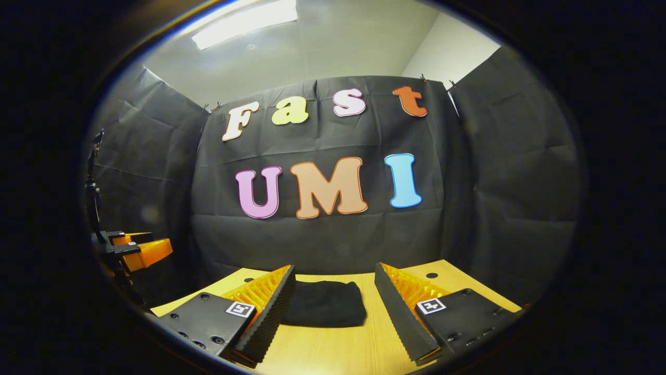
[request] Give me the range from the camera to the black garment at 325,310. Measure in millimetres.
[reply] 466 millimetres
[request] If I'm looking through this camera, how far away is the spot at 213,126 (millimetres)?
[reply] 983 millimetres
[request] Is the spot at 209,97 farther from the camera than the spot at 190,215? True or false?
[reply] true
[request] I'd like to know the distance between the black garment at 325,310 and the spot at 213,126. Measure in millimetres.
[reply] 1512 millimetres
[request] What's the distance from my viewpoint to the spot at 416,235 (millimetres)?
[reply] 759 millimetres
